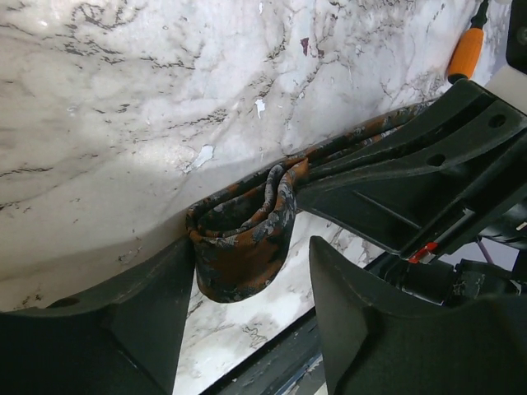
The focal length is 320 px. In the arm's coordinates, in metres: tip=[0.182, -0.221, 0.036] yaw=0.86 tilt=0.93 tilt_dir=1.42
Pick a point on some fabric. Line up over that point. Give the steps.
Fabric: pixel (255, 234)
Where the gripper would land: (251, 242)
Gap right in the picture ≈ -0.008 m
Gap up in the picture ≈ 0.013 m
Picture right, in the arm's axes = (cos(yaw), sin(yaw)) = (cos(0.86), sin(0.86)) = (0.652, 0.758)
Picture up, in the arm's axes = (-sin(yaw), cos(yaw)) = (-0.758, 0.652)
Move = gap right · picture right + gap up · picture up = -0.008 · (0.652, 0.758) + 0.013 · (-0.758, 0.652) = (-0.015, 0.002) m
Target = tip + move = (0.182, -0.221) + (-0.015, 0.002) = (0.167, -0.219) m
Distance to move = √((-0.015)² + 0.002²) = 0.015 m
Lined up to begin with (within 0.02 m)? 0.015 < 0.02, so yes
